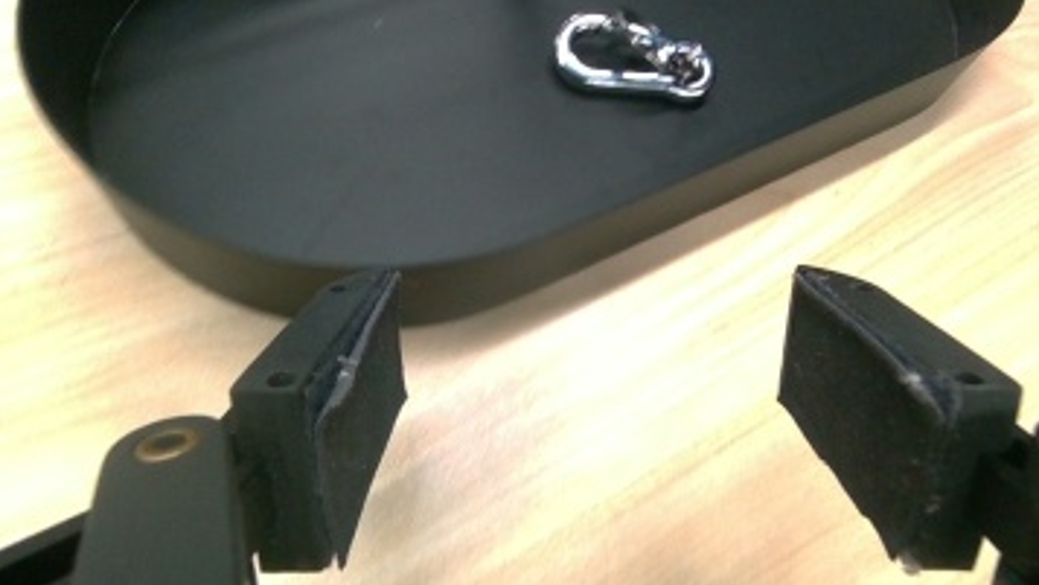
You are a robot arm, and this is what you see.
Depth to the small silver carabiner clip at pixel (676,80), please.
7.4 in

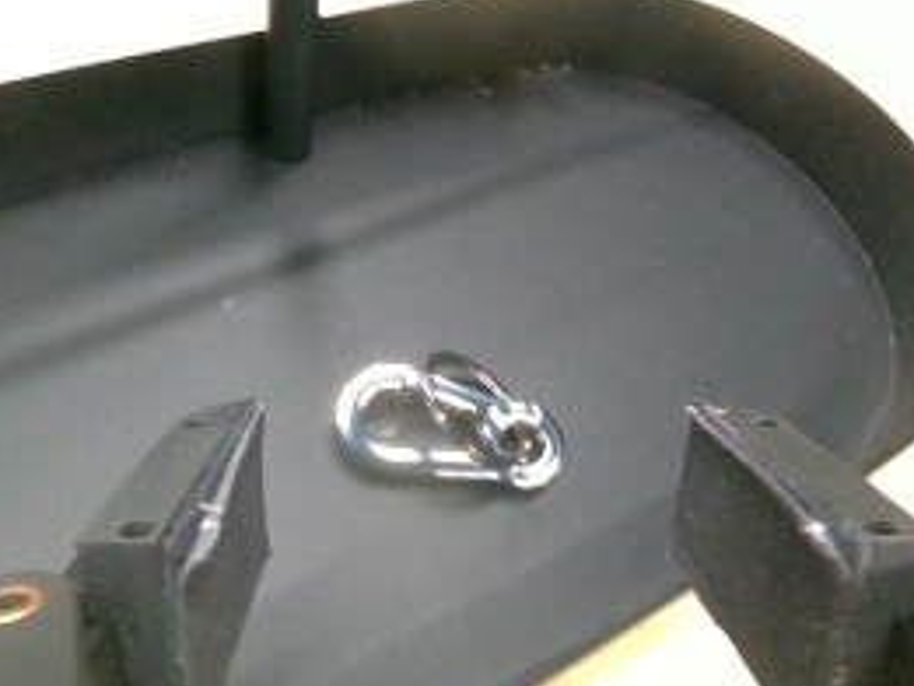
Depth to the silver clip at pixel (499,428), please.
6.5 in

